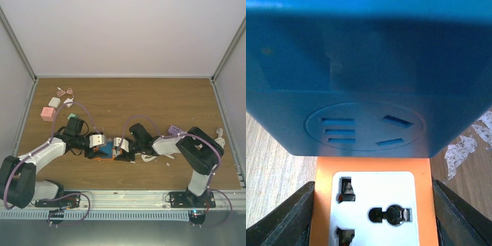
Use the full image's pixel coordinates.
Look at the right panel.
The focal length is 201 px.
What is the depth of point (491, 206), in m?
0.11
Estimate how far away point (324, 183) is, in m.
0.08
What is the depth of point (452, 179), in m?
0.11
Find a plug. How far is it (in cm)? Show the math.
Location: (371, 187)
Opposite edges: (313, 201), (433, 201)
Span in pixels = 433 - 313 = 120 px
True span ≈ 4.8 cm
Depth = focal length * true span / span in pixels = 201 * 4.8 / 120 = 8.0 cm
